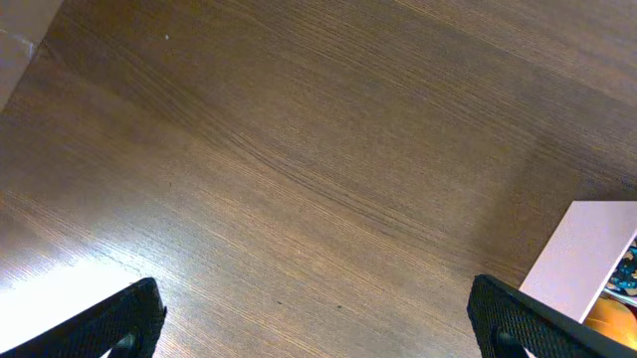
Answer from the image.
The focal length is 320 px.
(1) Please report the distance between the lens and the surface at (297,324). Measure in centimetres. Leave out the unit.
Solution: 40.0
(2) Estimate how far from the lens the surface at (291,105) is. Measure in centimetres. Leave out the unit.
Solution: 42.2
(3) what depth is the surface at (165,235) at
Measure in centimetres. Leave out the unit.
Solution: 42.2
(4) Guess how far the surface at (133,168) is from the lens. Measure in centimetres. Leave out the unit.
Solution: 43.2
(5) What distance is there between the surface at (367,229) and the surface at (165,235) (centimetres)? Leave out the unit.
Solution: 26.2
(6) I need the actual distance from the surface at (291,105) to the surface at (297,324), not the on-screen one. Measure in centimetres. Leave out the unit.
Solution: 27.8
